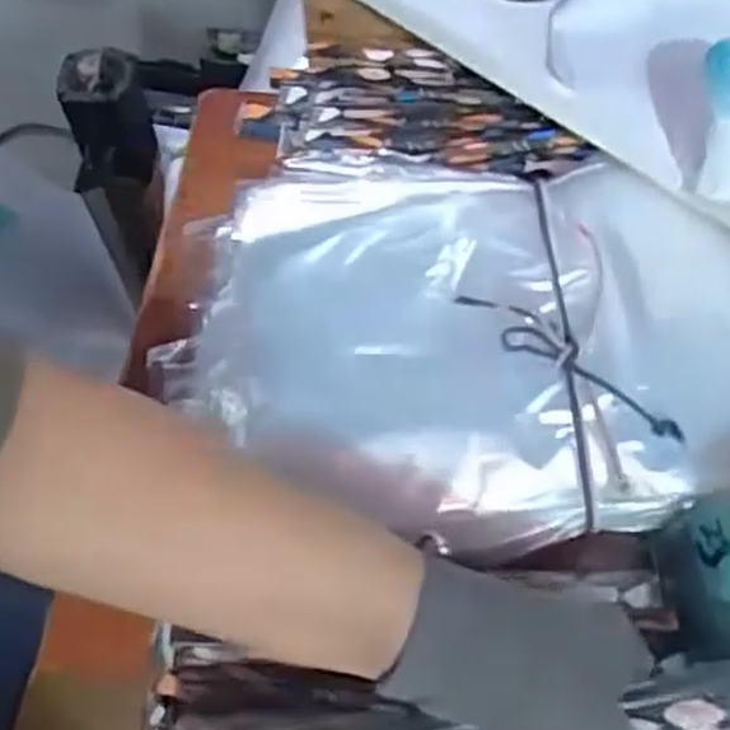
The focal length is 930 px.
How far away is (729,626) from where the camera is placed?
0.40 meters

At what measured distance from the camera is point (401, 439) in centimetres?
45.0

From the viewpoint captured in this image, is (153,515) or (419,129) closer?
(153,515)

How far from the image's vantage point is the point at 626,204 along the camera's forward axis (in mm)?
513

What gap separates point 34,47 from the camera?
168.8 centimetres

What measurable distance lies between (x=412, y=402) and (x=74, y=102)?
1.821 ft

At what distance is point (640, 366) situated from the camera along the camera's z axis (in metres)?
0.51

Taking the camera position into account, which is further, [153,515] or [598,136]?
[598,136]

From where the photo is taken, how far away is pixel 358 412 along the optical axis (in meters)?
0.46

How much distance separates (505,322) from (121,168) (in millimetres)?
608

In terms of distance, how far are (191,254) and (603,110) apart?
25.7 centimetres

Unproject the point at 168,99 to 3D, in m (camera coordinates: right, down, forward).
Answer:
(-0.241, -0.331, 1.139)

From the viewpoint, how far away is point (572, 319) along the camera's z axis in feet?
1.53

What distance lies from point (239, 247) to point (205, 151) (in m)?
0.15

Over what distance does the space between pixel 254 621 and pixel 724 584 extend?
20.1 cm

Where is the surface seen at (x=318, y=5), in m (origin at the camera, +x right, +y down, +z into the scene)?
(-0.028, -0.224, 0.561)

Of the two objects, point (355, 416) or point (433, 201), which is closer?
point (355, 416)

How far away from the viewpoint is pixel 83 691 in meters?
0.46

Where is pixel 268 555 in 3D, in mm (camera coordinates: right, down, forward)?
(-35, 69, 360)

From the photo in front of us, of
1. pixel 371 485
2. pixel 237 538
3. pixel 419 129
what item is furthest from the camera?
pixel 419 129

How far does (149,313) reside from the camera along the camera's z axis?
57.2 centimetres

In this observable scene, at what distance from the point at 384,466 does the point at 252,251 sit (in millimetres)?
140

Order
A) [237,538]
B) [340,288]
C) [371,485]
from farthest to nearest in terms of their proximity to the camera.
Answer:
[340,288] > [371,485] > [237,538]
